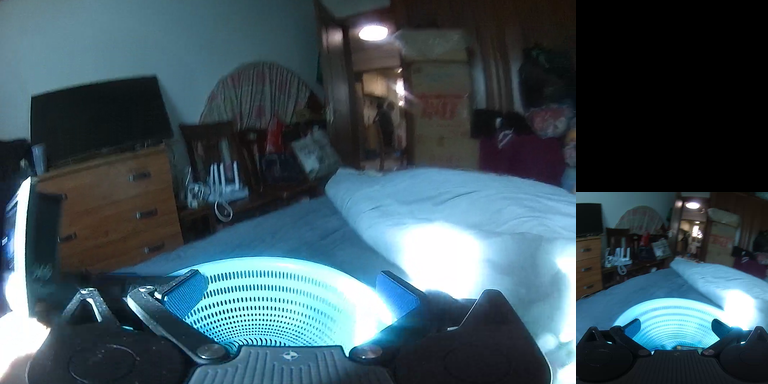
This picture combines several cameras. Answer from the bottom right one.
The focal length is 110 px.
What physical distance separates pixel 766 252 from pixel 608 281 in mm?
2322

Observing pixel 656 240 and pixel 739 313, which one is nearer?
pixel 739 313

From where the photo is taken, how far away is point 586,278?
86.0 cm

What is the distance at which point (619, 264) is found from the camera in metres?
1.210

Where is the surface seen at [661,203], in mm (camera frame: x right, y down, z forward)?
(-255, -1894, 1918)

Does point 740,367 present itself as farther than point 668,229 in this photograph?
No

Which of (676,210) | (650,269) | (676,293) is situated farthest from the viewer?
(676,210)

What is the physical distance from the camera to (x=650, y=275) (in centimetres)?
85.7

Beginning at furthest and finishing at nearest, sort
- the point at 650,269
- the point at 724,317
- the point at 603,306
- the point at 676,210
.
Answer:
the point at 676,210, the point at 650,269, the point at 603,306, the point at 724,317

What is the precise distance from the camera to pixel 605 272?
3.514ft

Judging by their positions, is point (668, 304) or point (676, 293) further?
point (676, 293)

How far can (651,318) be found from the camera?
1.077ft

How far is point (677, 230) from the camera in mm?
2419

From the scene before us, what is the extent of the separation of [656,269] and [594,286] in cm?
111.2

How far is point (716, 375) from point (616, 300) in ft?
1.719

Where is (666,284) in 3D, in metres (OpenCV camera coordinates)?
(-0.040, -0.027, 0.756)

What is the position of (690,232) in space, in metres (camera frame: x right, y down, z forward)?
(0.571, -1.824, 3.240)

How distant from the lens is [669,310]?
0.368 m

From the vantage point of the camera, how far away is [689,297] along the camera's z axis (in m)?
0.636

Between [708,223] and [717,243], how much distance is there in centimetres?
47.4

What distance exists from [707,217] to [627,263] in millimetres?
1560

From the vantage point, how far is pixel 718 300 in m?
0.571

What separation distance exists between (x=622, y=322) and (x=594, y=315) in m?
0.227
